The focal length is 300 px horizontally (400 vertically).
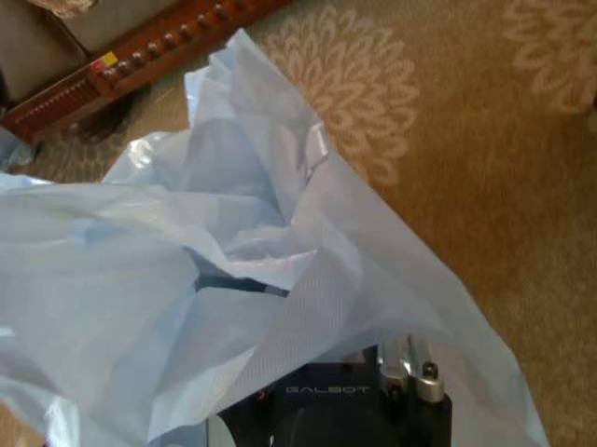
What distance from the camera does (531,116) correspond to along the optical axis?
1.541 ft

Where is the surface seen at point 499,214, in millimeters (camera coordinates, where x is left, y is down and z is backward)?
(-293, -16, -445)

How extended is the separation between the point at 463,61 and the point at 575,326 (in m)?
0.35

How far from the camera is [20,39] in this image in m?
0.58

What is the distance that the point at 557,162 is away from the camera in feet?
1.44

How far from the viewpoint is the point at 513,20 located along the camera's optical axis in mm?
524

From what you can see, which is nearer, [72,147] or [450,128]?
[450,128]

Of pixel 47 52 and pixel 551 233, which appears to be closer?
pixel 551 233

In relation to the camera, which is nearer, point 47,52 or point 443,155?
point 443,155

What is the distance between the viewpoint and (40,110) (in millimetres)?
678

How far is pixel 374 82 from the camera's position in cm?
57.9

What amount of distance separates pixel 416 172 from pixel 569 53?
10.76 inches

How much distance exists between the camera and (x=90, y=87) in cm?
66.4

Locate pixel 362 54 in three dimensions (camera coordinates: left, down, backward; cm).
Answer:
(-12.2, -26.3, -60.6)

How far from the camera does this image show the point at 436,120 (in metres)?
0.52

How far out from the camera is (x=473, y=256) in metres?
0.44

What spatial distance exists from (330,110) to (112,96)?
0.50 metres

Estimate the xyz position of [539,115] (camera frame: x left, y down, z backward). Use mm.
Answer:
(-370, -133, -467)

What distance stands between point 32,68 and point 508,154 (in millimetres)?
904

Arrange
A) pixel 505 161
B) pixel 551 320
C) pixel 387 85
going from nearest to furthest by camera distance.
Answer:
pixel 551 320 < pixel 505 161 < pixel 387 85

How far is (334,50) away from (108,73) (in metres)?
0.48

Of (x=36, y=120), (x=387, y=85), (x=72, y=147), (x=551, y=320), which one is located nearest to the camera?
(x=551, y=320)

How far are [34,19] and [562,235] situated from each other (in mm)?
913
